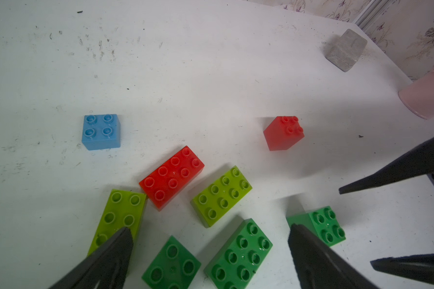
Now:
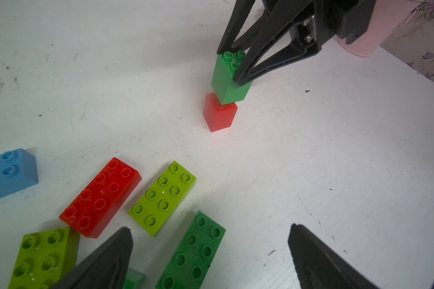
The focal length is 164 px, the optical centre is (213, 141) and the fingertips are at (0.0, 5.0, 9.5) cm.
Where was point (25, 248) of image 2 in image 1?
[113, 201]
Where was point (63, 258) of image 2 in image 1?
[139, 219]
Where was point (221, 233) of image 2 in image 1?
[269, 246]
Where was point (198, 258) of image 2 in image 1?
[247, 262]
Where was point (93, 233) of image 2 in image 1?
[162, 206]
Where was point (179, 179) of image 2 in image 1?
[238, 183]
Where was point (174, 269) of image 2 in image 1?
[227, 263]
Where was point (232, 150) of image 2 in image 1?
[282, 171]
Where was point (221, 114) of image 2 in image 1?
[287, 138]
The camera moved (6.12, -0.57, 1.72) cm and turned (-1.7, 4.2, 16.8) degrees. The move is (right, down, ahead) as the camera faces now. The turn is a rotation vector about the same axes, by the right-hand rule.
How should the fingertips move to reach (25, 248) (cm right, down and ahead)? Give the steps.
Match in image 1: (113, 201)
Lens distortion: small
Without the rotation = (113, 201) rotated by (1.7, -4.2, -16.8) degrees = (119, 227)
Disparity in x = 119 − 25 = 94 px
Pixels from centre = 119 − 213 = -94 px
Depth = (focal length × move right − pixels from centre × move ahead) ÷ disparity = (164 × 6.12 − (-94) × 1.72) ÷ 94 = (1003.68 − (-161.68)) ÷ 94 = 1165.36 ÷ 94 = 12.4 cm
Right of the camera ≈ -14.2 cm
Down from the camera ≈ 7.6 cm
From the fingertips = (right, down, depth) − fingertips = (-14.2, 7.6, 12.4) − (0.0, 5.0, 9.5) = (-14.2, 2.6, 2.9) cm
Between the fingers? no
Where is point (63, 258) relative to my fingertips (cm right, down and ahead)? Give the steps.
Match in image 1: (139, 219)
Lens distortion: small
Without the rotation = (139, 219) rotated by (1.7, -4.2, -16.8) degrees = (151, 235)
Disparity in x = 151 − 63 = 88 px
Pixels from centre = 151 − 213 = -62 px
Depth = (focal length × move right − pixels from centre × move ahead) ÷ disparity = (164 × 6.12 − (-62) × 1.72) ÷ 88 = (1003.68 − (-106.64)) ÷ 88 = 1110.32 ÷ 88 = 12.6 cm
Right of the camera ≈ -11.6 cm
Down from the camera ≈ 8.4 cm
From the fingertips = (right, down, depth) − fingertips = (-11.6, 8.4, 12.6) − (0.0, 5.0, 9.5) = (-11.6, 3.4, 3.1) cm
Between the fingers? no
